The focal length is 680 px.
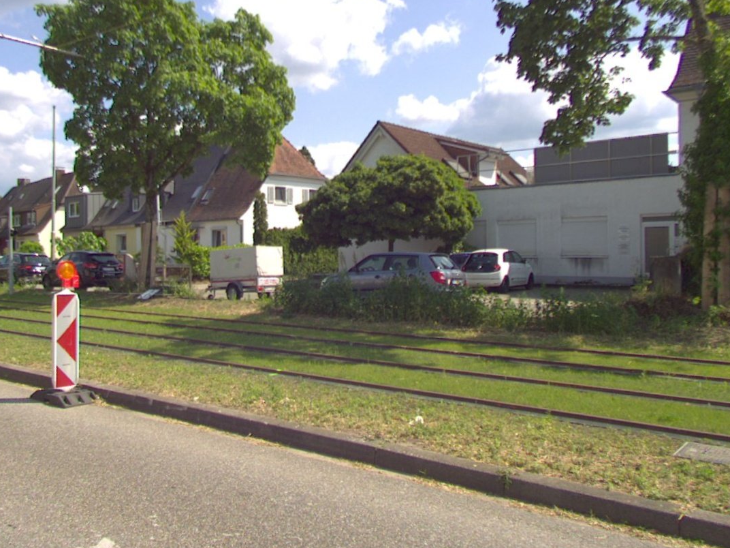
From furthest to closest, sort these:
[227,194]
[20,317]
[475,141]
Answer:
[227,194], [475,141], [20,317]

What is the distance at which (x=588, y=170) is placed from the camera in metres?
28.3

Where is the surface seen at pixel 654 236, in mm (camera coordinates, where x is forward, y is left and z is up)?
(26715, -10586, 1360)

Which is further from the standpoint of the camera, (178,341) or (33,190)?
(33,190)

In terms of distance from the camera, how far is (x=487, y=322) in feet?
44.0

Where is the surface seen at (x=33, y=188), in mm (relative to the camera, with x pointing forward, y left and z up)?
(67697, 34938, 8741)

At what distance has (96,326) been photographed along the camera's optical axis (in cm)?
1324

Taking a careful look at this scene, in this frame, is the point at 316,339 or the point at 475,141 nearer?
the point at 316,339

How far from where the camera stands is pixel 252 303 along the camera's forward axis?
687 inches

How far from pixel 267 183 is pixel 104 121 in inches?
729

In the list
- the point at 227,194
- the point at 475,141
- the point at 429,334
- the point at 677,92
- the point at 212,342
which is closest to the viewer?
the point at 212,342

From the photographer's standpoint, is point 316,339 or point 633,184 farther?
point 633,184

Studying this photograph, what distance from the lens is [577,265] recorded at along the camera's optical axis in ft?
92.5

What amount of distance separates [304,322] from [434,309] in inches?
109

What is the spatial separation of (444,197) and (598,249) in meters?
6.33

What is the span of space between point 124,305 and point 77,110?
349 inches

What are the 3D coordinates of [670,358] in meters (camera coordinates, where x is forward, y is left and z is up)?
(9.61, -3.97, -1.06)

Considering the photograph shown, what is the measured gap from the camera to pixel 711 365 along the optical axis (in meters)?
8.93

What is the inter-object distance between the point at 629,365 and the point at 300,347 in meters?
4.44

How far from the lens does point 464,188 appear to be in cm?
2885

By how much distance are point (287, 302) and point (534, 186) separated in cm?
1628

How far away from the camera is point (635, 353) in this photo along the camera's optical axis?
32.7 ft

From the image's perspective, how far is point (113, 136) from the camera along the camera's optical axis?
2247 centimetres
